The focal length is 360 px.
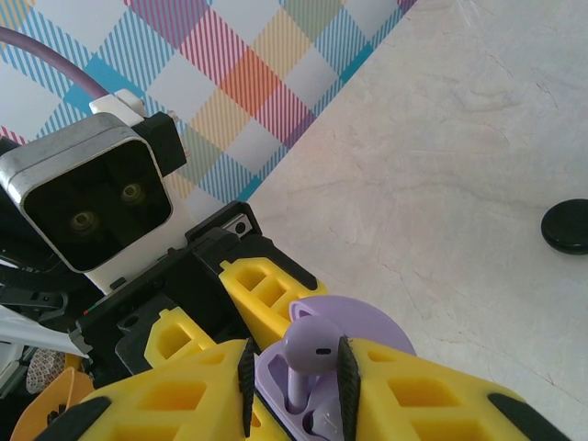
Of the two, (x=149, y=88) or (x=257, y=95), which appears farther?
(x=257, y=95)

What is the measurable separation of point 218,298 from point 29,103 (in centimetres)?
56.7

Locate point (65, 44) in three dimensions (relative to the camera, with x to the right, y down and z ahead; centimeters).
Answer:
(-33.2, -26.3, 52.9)

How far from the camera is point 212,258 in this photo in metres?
0.15

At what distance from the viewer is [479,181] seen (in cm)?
39.2

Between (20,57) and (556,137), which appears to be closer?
(556,137)

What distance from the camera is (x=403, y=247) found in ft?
1.37

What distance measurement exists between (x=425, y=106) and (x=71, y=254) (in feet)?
1.62

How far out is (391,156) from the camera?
50.0 cm

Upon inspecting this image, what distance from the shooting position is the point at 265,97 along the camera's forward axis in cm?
68.7

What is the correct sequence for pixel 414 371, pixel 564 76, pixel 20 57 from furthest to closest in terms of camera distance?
pixel 20 57 > pixel 564 76 > pixel 414 371

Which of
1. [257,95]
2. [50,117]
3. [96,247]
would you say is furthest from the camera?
[257,95]

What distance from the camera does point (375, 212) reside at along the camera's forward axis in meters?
0.47

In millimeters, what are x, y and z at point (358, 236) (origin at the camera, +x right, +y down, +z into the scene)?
(90, 19, 472)

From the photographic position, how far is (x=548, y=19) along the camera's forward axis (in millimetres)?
433

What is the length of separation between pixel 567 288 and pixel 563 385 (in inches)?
3.00

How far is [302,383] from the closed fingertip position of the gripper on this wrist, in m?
0.01

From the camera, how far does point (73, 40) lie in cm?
53.1

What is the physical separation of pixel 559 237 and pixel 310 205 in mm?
335

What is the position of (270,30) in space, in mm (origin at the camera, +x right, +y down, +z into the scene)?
(-34, -337, 633)

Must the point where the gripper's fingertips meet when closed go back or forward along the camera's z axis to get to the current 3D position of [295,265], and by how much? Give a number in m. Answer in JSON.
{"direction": "forward", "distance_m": 0.050}

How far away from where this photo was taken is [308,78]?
70.2cm

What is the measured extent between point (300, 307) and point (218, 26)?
612 mm

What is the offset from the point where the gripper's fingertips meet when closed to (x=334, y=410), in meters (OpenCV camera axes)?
(0.011, 0.015, 0.002)

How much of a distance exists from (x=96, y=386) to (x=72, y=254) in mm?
66

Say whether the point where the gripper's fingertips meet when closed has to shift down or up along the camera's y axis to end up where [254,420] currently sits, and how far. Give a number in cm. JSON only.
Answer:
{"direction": "down", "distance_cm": 2.4}

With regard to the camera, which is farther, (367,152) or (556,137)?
(367,152)
